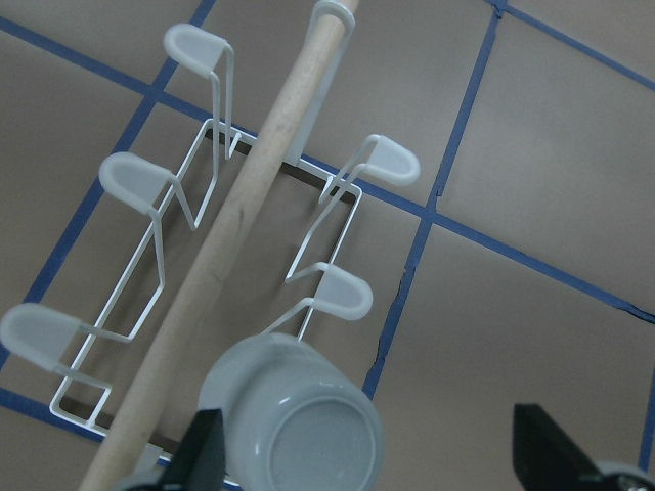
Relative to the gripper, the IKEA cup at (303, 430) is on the left.
